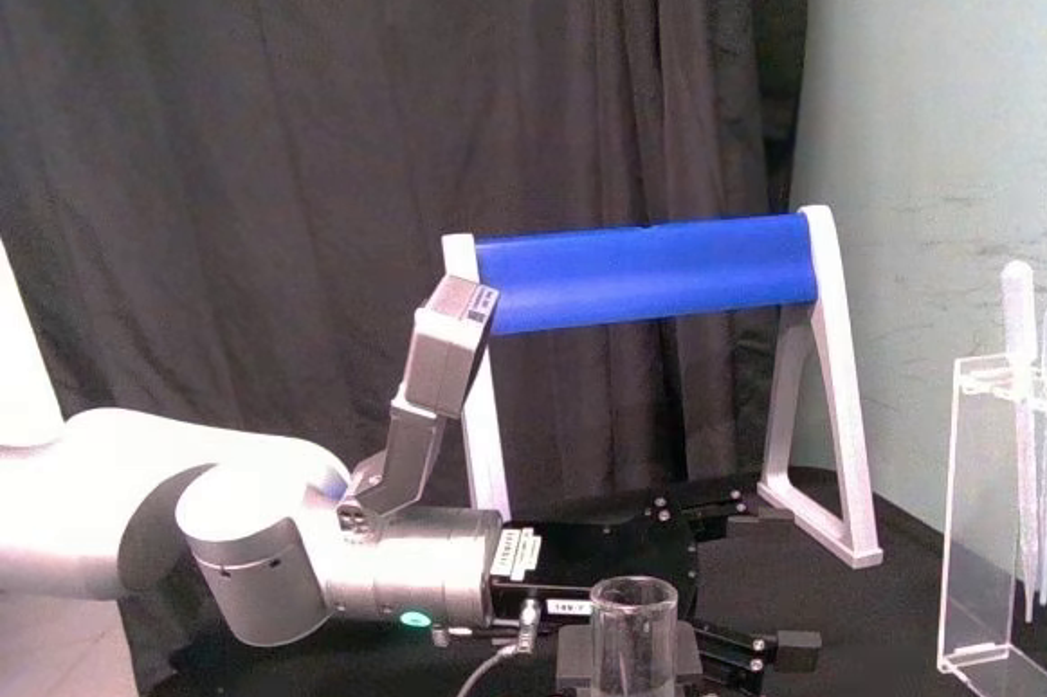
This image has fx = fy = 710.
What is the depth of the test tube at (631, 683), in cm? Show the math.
True size ≈ 1.8 cm
Endpoints: (590, 683), (676, 683)
Size in the image = 676 − 590 = 86 px
Distance = focal length × true size ÷ size in the image = 710 × 1.8 ÷ 86 = 14.9 cm
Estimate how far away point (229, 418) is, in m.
1.224
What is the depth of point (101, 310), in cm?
119.8
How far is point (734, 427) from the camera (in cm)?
87.5
